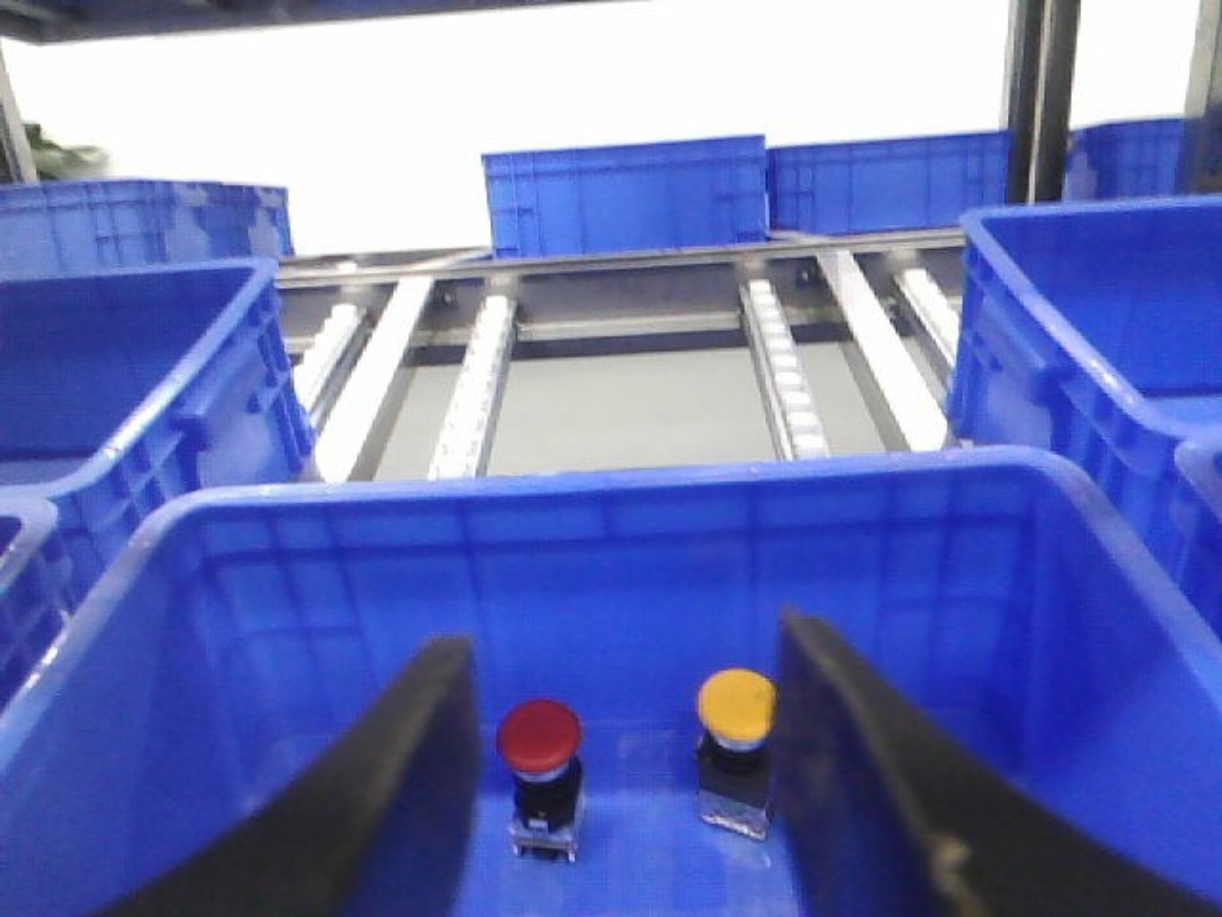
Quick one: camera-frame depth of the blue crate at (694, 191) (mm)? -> About 1451mm from the camera.
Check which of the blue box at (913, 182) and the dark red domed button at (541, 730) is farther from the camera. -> Looks like the blue box.
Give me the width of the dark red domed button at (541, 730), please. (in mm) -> Around 37mm across.
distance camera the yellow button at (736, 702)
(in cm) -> The camera is 43.4cm from the yellow button at (736, 702).
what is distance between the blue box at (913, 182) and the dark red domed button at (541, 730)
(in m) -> Somewhere around 1.622m.
